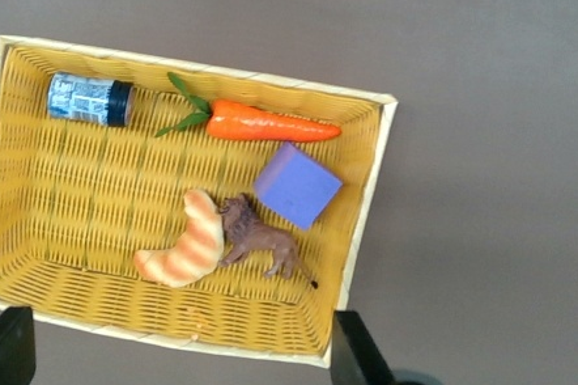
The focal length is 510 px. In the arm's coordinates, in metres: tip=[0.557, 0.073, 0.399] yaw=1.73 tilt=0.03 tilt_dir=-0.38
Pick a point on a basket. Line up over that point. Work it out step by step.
Basket: pixel (77, 194)
Going straight down, the gripper lands at: (212, 141)
Error right in the picture ≈ -0.152 m
Error up in the picture ≈ -0.058 m
Picture right, in the arm's axes = (cos(yaw), sin(yaw)) = (cos(1.73), sin(1.73)) = (-0.159, 0.987)
Picture up, in the arm's axes = (-sin(yaw), cos(yaw)) = (-0.987, -0.159)
Move = error right × picture right + error up × picture up = -0.152 × (-0.159, 0.987) + (-0.058) × (-0.987, -0.159) = (0.081, -0.141) m
Target = tip + move = (0.557, 0.073) + (0.081, -0.141) = (0.638, -0.068) m
Distance to move = √(0.081² + (-0.141)²) = 0.163 m
Lined up before the move (within 0.02 m)? 0.163 ≥ 0.02, so no
